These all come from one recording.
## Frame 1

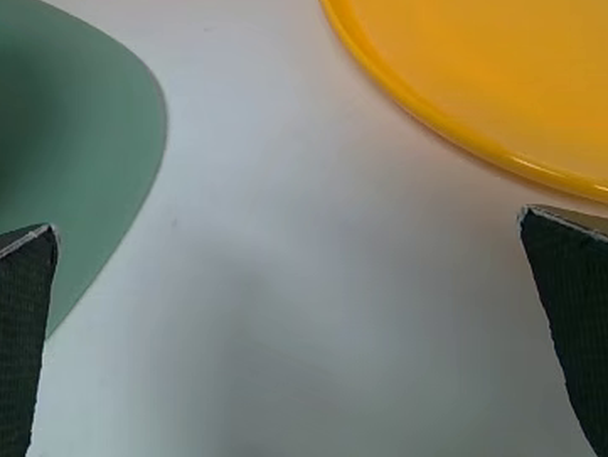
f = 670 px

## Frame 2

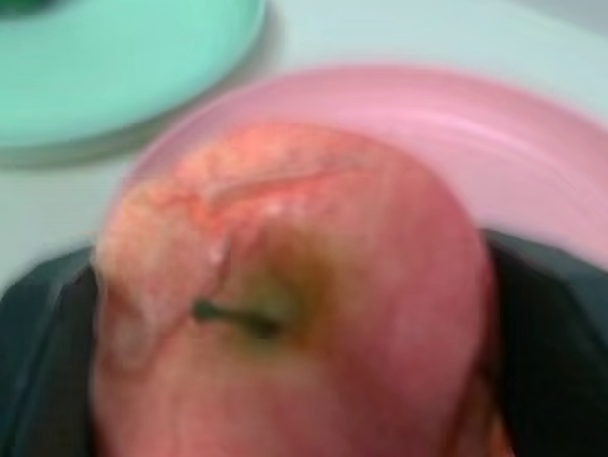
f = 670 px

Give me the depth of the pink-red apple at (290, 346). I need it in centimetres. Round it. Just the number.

8

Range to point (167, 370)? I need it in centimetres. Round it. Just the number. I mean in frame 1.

15

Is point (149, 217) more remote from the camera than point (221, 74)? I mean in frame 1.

No

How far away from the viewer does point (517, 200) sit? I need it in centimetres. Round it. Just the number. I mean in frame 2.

25

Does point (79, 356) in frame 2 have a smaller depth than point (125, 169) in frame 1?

Yes

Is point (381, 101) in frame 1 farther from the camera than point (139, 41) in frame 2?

No

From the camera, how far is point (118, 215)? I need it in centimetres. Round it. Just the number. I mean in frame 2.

9

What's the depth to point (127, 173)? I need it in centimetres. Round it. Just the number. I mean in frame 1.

18

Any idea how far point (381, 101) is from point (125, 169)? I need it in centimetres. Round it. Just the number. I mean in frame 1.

8

